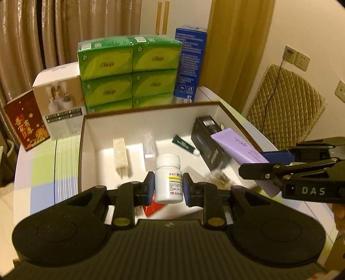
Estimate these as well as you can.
<question>Can you measure the white cap @ x=168, y=161 to the black rectangular carton @ x=210, y=144?
A. 143 mm
B. 239 mm
C. 86 mm
D. 398 mm</question>
<answer>B</answer>
<question>Judging by depth only, is the tall blue milk carton @ x=190, y=65 nearer to the viewer than the point at x=46, y=187?
A. Yes
B. No</question>
<answer>B</answer>
<question>Say the depth of the point at x=127, y=233.
A. 52 mm
B. 81 mm
C. 127 mm</question>
<answer>A</answer>
<question>how far between the tall blue milk carton @ x=190, y=65 and the point at x=194, y=44
A. 134 mm
B. 34 mm
C. 67 mm</question>
<answer>C</answer>
<question>How far is the point at x=207, y=218 from where the picture was taken?
A. 114 mm
B. 63 mm</question>
<answer>B</answer>
<question>If you measured from the camera, how much farther would the point at x=238, y=57 be than the black rectangular carton @ x=210, y=144?
A. 170 mm
B. 352 mm
C. 82 mm</question>
<answer>B</answer>
<question>The white cap @ x=168, y=161 and the point at x=194, y=44: which is further from the camera?
A. the point at x=194, y=44
B. the white cap @ x=168, y=161</question>
<answer>A</answer>
<question>Depth to the point at x=219, y=205, please.
A. 51 mm
B. 74 mm
C. 36 mm
D. 25 mm</question>
<answer>B</answer>
